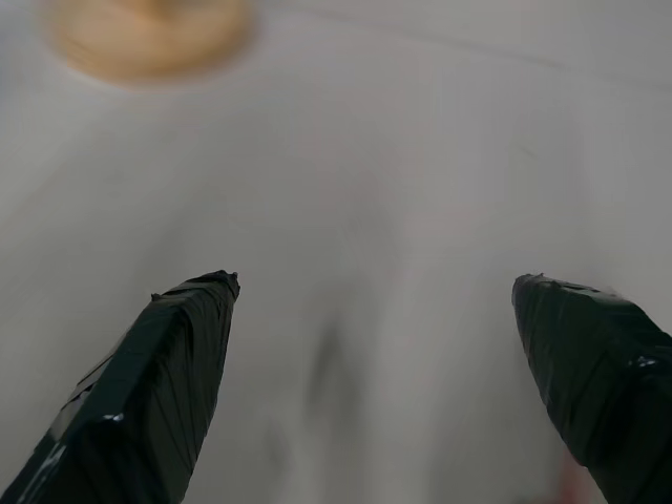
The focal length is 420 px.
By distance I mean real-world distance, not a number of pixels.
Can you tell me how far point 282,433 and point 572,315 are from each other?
4.25 inches

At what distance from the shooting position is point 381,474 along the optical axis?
144mm

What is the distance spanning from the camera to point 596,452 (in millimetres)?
70

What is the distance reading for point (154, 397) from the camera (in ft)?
0.194

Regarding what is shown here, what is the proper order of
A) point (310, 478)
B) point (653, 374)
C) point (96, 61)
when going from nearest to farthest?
point (653, 374)
point (310, 478)
point (96, 61)

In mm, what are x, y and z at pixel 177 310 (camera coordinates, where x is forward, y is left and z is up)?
(72, 26, -10)

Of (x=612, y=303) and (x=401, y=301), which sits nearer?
(x=612, y=303)

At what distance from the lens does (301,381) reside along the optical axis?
0.524ft

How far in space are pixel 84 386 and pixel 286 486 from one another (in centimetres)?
9.8

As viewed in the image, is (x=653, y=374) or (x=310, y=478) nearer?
(x=653, y=374)

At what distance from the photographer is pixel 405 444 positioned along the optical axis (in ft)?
0.490

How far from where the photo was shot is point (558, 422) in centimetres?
8.1

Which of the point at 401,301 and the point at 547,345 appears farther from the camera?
the point at 401,301

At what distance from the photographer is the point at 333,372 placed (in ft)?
0.538

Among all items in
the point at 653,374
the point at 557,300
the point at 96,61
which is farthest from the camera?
the point at 96,61

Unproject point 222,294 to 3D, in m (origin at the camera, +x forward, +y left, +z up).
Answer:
(0.093, 0.024, -0.010)

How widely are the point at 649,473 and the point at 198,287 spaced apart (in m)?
0.082

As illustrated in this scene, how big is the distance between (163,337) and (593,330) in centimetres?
7.2

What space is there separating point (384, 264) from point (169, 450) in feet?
0.464

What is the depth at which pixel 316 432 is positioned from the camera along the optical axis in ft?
0.493

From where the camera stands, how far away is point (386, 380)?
16.3cm

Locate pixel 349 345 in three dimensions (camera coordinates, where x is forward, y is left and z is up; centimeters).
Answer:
(17.0, -0.8, -3.9)
